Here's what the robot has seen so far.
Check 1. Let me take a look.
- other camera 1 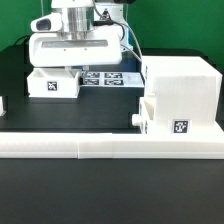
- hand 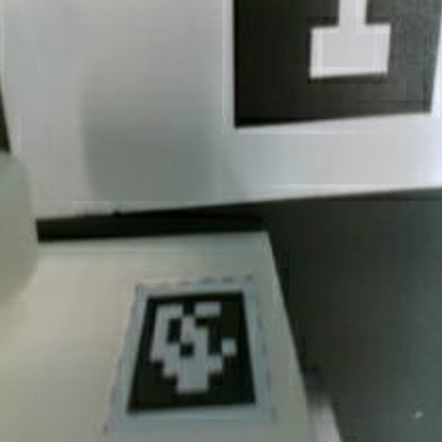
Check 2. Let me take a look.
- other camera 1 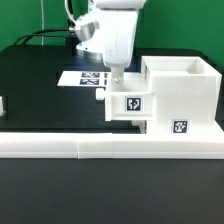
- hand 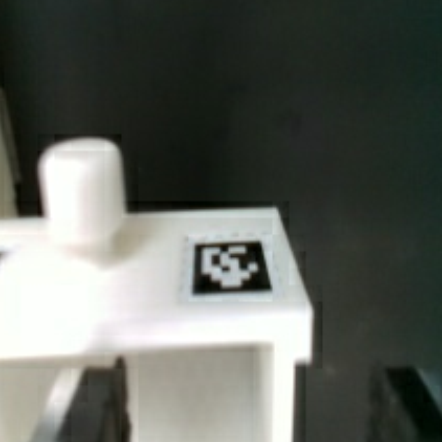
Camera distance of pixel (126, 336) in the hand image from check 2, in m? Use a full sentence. The distance from the camera to pixel (126, 336) in the hand image from check 2 is 0.084 m.
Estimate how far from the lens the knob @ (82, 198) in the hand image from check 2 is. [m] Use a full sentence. The knob @ (82, 198) in the hand image from check 2 sits 0.092 m from the camera.
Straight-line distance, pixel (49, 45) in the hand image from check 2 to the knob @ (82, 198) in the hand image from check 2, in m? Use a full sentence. The actual distance between pixel (49, 45) in the hand image from check 2 and the knob @ (82, 198) in the hand image from check 2 is close to 0.082 m.
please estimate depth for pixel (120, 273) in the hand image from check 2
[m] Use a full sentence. From where the picture was taken, pixel (120, 273) in the hand image from check 2 is about 0.099 m away.
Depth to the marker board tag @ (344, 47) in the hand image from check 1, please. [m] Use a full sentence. The marker board tag @ (344, 47) in the hand image from check 1 appears at a camera distance of 0.075 m.
